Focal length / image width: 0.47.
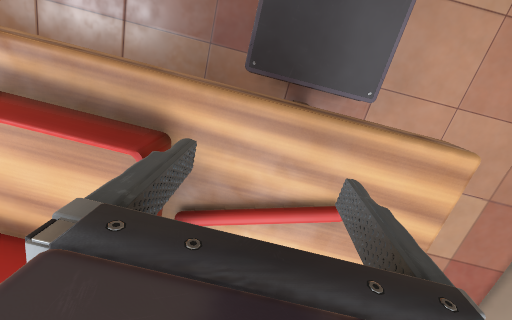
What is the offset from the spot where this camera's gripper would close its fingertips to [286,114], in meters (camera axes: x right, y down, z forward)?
(0.020, -0.053, 0.049)

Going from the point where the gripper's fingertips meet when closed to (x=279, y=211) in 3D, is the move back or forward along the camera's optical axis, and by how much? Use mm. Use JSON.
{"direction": "forward", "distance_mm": 71}

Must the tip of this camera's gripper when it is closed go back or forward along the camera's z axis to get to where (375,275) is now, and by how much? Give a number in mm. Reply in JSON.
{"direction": "back", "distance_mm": 113}

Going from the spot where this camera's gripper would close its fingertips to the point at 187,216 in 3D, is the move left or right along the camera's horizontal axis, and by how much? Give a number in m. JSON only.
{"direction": "left", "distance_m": 0.081}

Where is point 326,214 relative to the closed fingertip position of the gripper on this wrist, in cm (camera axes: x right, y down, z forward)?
(6.2, 4.4, 6.5)

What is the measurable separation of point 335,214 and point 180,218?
159 millimetres

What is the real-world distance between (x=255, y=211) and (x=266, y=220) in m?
0.015

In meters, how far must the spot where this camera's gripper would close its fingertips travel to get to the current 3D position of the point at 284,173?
0.072

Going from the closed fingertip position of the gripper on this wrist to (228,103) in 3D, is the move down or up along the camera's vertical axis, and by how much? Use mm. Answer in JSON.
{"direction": "up", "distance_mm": 63}

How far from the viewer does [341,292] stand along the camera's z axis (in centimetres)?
6.3

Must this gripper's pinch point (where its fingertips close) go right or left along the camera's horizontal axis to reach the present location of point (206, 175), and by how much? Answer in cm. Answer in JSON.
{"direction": "left", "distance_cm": 6.0}

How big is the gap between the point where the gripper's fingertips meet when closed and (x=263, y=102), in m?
0.080

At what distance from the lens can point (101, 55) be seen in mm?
238

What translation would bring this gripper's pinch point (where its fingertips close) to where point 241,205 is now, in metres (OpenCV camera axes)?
(-0.025, 0.039, 0.084)

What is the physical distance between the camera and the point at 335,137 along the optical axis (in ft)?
0.784

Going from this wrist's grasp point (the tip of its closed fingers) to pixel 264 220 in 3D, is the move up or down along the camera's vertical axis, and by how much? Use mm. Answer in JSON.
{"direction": "down", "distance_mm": 52}

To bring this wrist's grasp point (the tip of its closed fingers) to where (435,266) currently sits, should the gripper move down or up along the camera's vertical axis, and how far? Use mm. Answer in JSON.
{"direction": "down", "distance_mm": 33}

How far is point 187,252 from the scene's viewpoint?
0.063 m

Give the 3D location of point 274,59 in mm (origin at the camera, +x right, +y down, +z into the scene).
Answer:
(52, -281, 698)
